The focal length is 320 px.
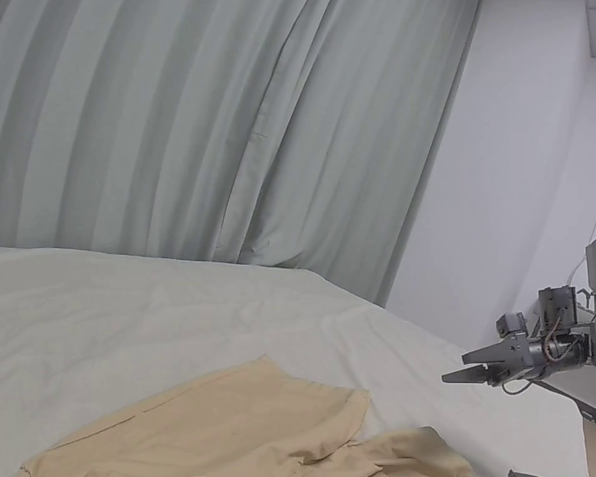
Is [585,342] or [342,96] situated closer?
[585,342]

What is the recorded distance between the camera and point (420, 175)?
2.275 m

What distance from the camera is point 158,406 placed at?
1.238 feet

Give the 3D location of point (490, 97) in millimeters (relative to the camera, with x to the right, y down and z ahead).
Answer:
(1314, -1080, 2056)

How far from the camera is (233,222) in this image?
1421 millimetres

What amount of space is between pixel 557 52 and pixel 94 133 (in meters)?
2.752

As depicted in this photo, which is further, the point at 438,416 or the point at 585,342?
the point at 438,416

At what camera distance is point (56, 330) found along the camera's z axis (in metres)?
0.494

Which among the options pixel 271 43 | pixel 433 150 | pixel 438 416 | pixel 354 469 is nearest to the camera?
pixel 354 469

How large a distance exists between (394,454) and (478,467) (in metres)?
0.171

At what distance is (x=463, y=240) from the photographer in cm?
206.9

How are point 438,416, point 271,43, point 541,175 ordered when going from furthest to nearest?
point 541,175
point 271,43
point 438,416

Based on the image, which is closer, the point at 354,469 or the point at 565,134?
the point at 354,469

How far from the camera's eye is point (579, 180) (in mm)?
1986

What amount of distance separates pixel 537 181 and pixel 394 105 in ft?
3.501

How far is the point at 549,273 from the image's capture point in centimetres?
203.0

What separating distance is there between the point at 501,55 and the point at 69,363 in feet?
9.446

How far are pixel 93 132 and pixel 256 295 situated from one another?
765 millimetres

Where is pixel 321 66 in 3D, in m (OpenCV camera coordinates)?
(0.090, -0.800, 1.469)

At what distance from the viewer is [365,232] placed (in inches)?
80.52

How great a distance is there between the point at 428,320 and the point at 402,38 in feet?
5.990

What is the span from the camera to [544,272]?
6.731 feet

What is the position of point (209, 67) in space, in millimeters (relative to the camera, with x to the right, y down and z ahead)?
(-334, -644, 1183)
